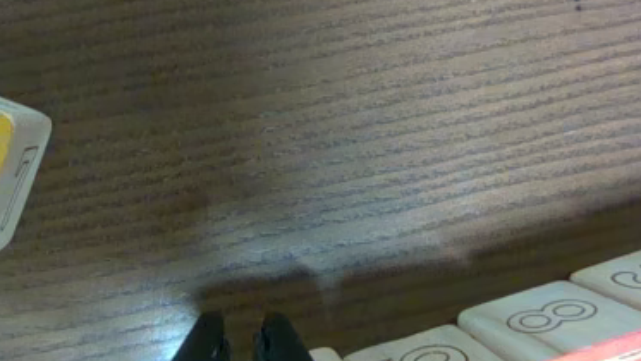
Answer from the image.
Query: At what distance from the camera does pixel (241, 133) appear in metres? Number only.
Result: 0.125
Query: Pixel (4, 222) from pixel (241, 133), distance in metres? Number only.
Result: 0.053
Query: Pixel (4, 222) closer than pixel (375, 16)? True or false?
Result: True.
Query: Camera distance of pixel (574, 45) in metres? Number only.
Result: 0.144
